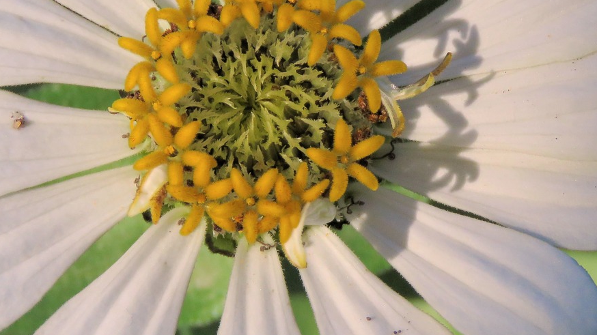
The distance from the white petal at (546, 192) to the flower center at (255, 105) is 2.3 cm.
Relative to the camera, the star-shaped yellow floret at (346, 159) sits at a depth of 10.0 cm.
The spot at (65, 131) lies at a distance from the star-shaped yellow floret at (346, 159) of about 2.1 cm.
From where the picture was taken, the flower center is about 10.5 cm away.
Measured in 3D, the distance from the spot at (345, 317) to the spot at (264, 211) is 1.0 cm.
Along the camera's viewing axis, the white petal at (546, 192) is 9.8 cm out.
